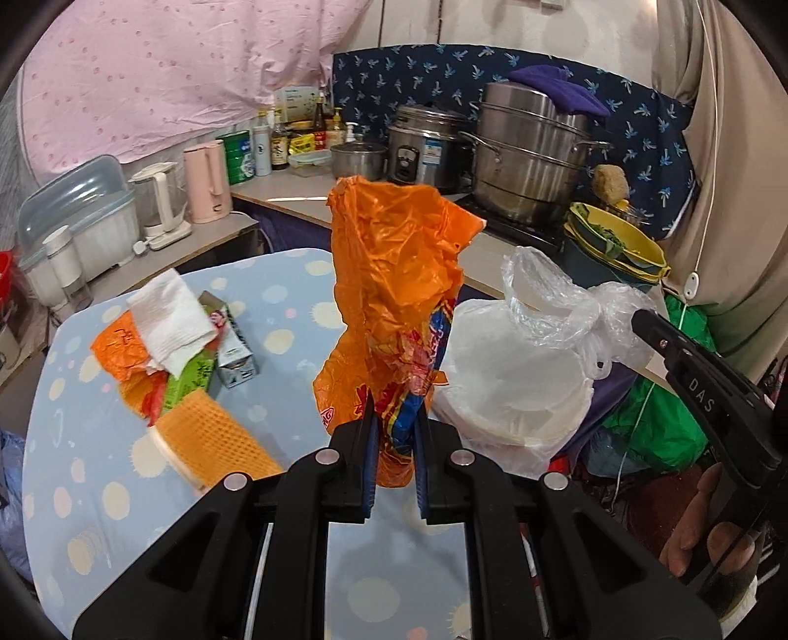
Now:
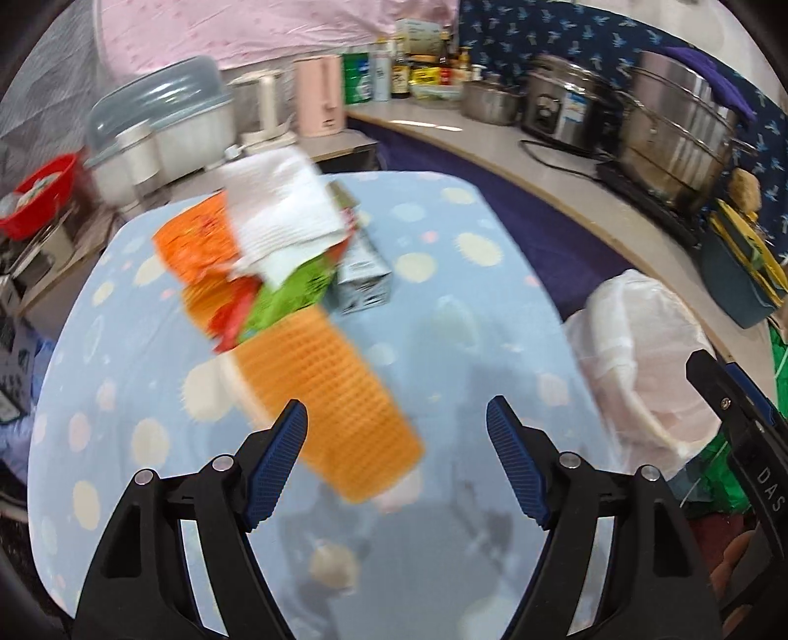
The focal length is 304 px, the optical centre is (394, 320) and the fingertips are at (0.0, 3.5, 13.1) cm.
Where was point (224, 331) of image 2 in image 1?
[151, 412]
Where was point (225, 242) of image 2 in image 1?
[139, 348]
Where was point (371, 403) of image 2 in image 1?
[250, 451]
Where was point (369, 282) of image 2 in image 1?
[239, 363]
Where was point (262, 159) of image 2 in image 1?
[153, 286]
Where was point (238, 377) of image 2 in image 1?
[165, 445]
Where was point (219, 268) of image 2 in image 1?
[140, 367]
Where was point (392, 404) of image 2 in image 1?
[265, 449]
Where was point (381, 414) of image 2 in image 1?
[258, 457]
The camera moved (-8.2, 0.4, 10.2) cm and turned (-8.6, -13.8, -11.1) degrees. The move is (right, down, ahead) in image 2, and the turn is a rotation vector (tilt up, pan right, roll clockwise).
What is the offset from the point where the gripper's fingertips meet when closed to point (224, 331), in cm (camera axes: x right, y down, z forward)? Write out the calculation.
In image 1: (151, 412)
Lens distortion: too large to triangulate
Depth by eye ≈ 22.9 cm
Right of the camera ≈ -14.5 cm
Down from the camera ≈ 1.0 cm
From the fingertips = (right, down, depth) − fingertips = (-14.5, 1.0, 22.9) − (0.0, 3.5, 13.1) = (-14.5, -2.5, 9.8) cm
Between the fingers? no
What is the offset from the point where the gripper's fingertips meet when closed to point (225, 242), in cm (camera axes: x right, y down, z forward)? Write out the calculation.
In image 1: (139, 348)
Lens distortion: too large to triangulate
Depth by eye ≈ 22.7 cm
Right of the camera ≈ -14.7 cm
Down from the camera ≈ -6.7 cm
From the fingertips = (right, down, depth) − fingertips = (-14.7, -6.7, 22.7) − (0.0, 3.5, 13.1) = (-14.7, -10.2, 9.6) cm
Between the fingers? no
